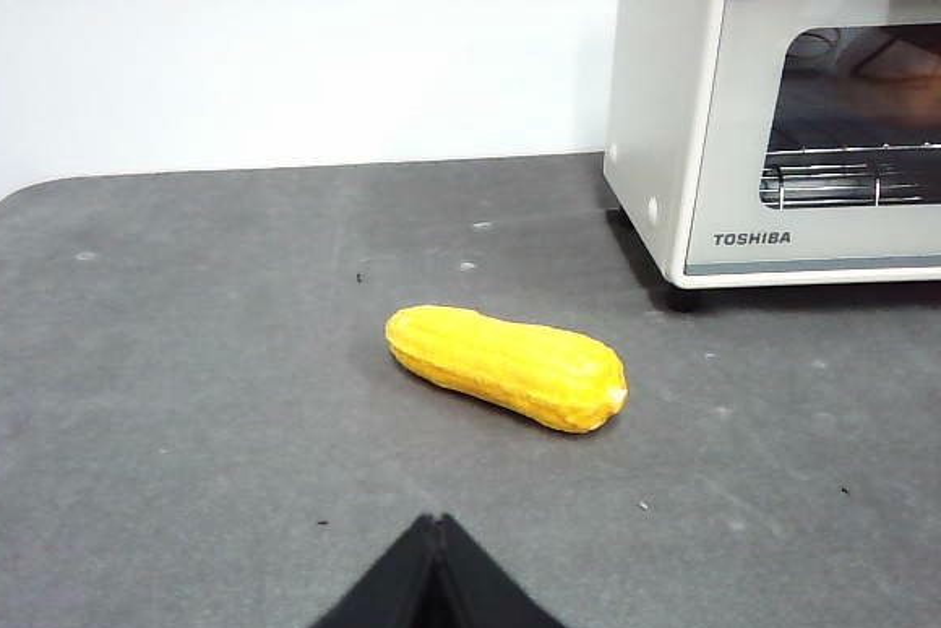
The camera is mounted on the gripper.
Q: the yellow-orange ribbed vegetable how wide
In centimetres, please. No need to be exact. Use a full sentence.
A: The breadth of the yellow-orange ribbed vegetable is about 4 cm.
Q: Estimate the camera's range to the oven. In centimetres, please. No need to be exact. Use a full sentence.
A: The oven lies at roughly 38 cm from the camera.
